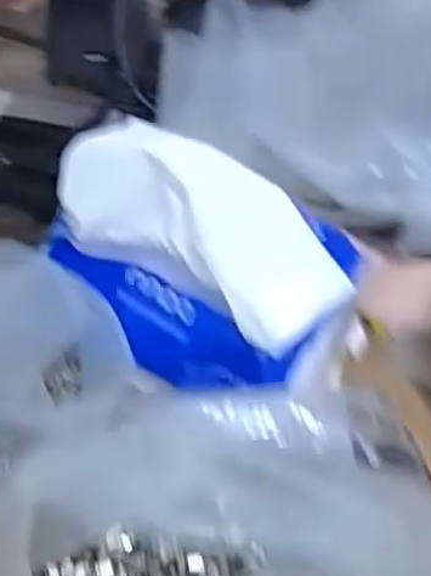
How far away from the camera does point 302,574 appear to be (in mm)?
282

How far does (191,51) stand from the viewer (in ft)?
1.036

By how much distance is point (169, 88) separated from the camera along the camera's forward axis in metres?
0.329

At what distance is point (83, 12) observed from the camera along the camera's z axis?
43.7 cm

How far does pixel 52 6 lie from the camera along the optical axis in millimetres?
427
